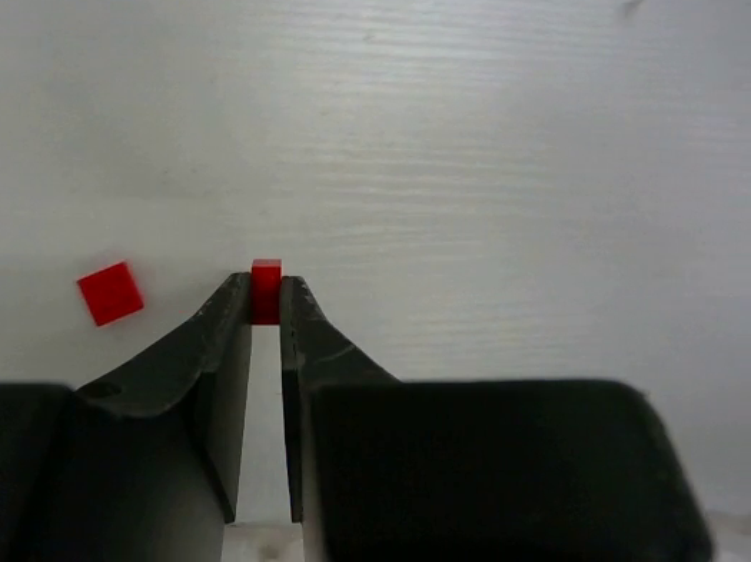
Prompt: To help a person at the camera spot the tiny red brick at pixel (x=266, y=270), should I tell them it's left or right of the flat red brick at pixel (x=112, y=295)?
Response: right

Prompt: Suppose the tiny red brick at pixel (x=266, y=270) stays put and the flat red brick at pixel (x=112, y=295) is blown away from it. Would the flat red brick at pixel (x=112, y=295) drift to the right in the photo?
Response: no

